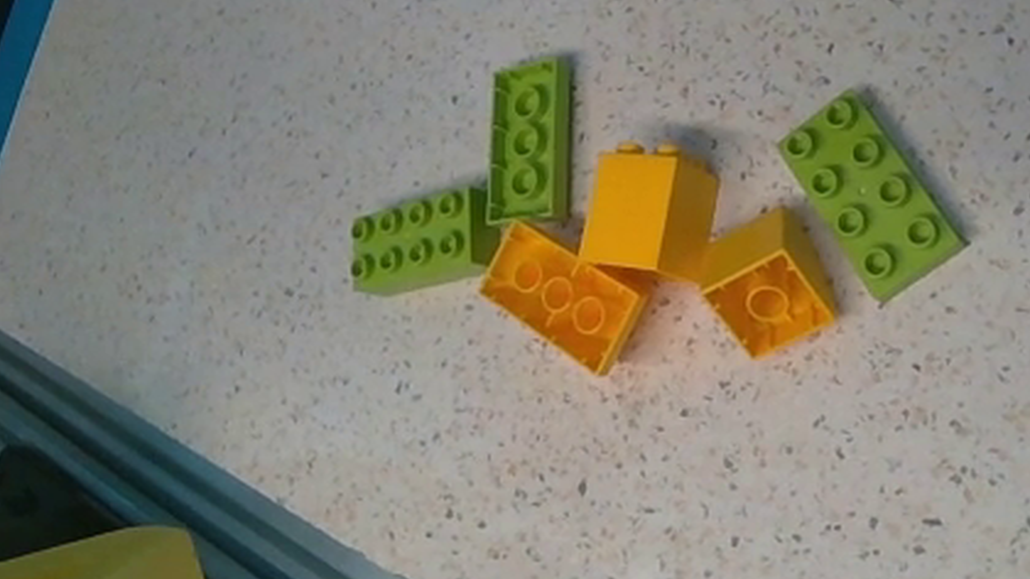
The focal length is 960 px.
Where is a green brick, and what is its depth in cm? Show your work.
Pixel: (528, 145)
Edge pixels: (529, 65), (529, 219)
Size in pixels = 219 − 65 = 154 px
Physical size ≈ 6.4 cm
Depth = focal length × physical size ÷ size in pixels = 960 × 6.4 ÷ 154 = 39.9 cm
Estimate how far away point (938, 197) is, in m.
0.30
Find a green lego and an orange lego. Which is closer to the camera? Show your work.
Green lego: pixel (888, 222), depth ≈ 29.7 cm
Orange lego: pixel (584, 307), depth ≈ 33.5 cm
Depths: 29.7 < 33.5
Closer to the camera: green lego
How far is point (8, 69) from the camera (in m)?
0.64
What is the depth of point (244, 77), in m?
0.50
